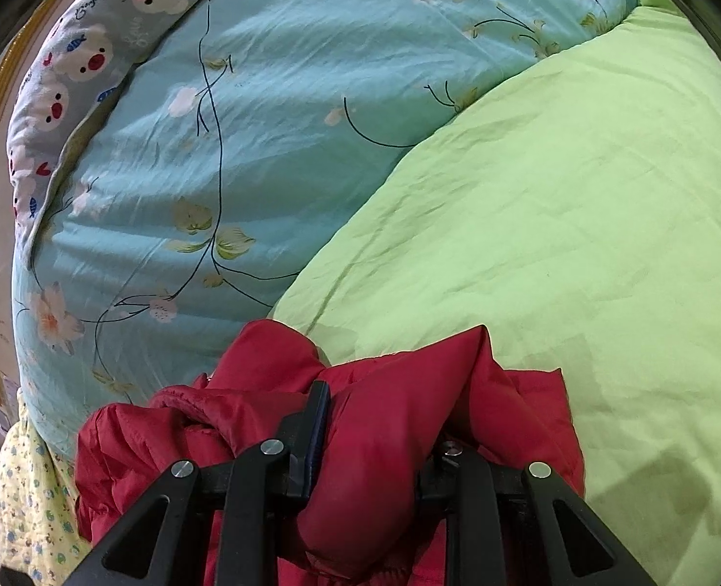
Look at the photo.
Input: camera to the spot at (x=328, y=220) distance pls
No need to be exact. Tell me briefly.
Output: Close to 246 millimetres.
Input: Could you tell me how far apart the spot at (x=209, y=487) and the spot at (x=369, y=57) really are? No need to be exact. Tell me briefly.
Output: approx 274 millimetres
Input: From the camera, how far is the spot at (x=178, y=212)? No need to be exact. Answer in a sentence.
Output: The spot at (x=178, y=212) sits about 214 millimetres away.
